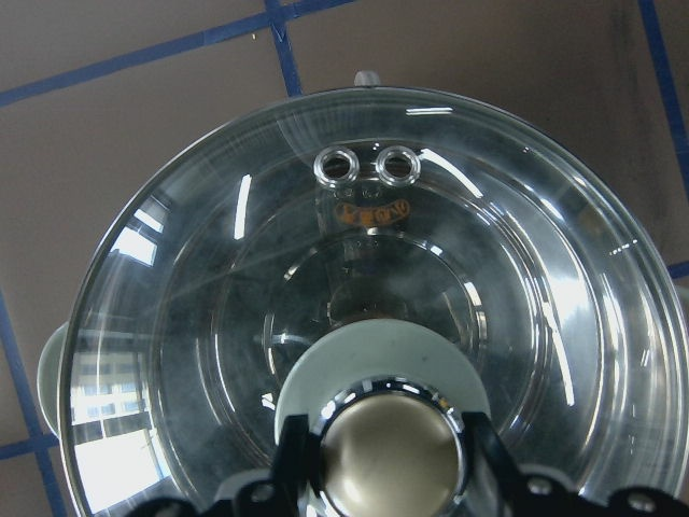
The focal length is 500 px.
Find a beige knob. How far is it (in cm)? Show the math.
Position in the image: (391, 455)
Edges: (323, 455), (458, 455)
Apparent span = 458 − 323 = 135 px
Physical span ≈ 3.8 cm
Distance = focal length × physical span / apparent span = 500 × 3.8 / 135 = 14.1 cm
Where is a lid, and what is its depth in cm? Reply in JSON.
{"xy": [334, 209], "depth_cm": 24.2}
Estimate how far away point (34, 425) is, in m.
0.34
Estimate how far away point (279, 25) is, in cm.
33.2
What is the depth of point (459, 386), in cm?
16.2
